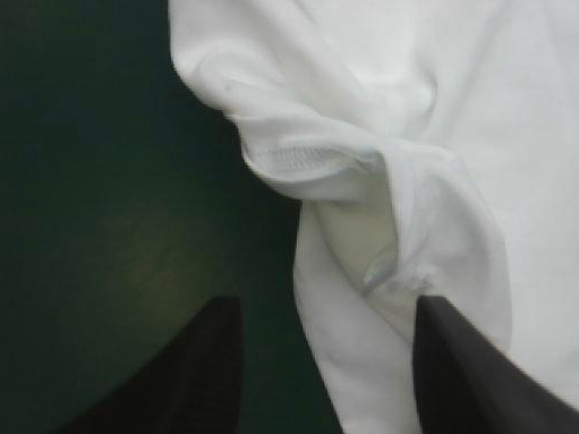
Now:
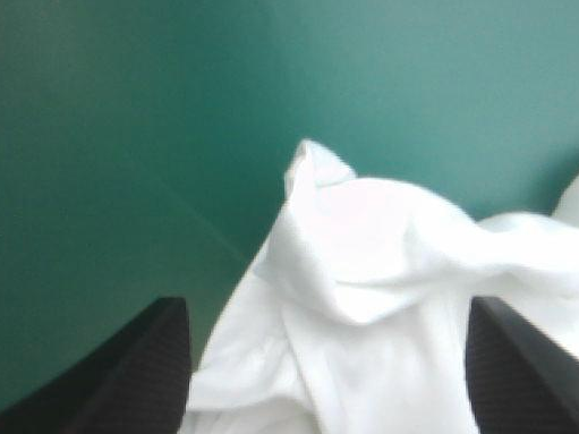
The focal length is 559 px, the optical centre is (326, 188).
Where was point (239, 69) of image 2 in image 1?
out of view
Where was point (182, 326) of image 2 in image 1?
on the gripper
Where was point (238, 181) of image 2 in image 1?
out of view
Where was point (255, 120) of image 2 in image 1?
out of view
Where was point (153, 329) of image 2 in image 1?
on the gripper
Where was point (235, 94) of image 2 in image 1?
out of view
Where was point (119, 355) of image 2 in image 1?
on the gripper
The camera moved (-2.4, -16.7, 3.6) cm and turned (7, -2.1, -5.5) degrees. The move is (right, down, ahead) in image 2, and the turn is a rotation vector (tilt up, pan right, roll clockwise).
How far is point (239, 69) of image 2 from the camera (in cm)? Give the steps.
Match in image 1: out of view, so can't triangulate
Depth by eye ≈ 17.8 cm
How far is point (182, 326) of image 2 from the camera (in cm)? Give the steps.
Match in image 1: it moves with the camera, so can't triangulate
Depth by eye ≈ 11.3 cm
